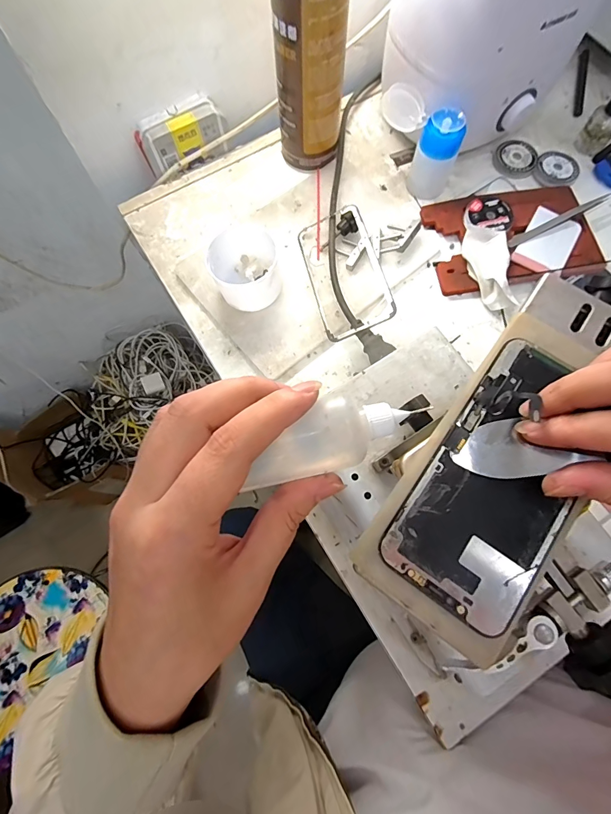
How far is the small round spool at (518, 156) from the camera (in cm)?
44.0
